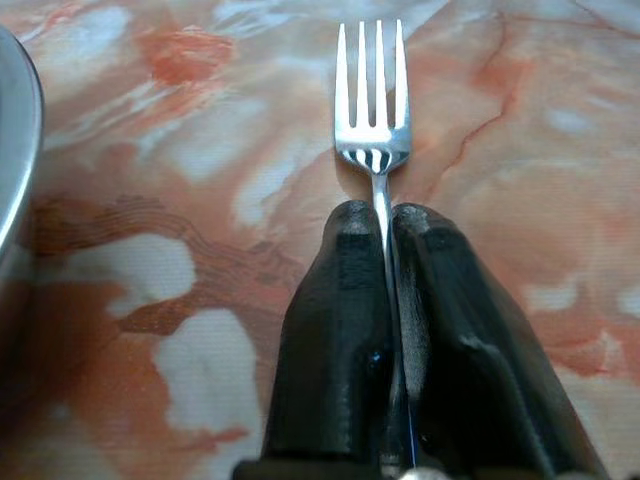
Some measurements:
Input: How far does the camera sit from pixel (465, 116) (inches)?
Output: 5.2 in
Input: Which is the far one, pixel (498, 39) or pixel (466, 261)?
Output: Pixel (498, 39)
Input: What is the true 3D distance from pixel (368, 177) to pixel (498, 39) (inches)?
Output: 3.7 in
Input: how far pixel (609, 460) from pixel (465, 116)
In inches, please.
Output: 3.9 in
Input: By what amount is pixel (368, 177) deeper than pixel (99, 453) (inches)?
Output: 1.5 in
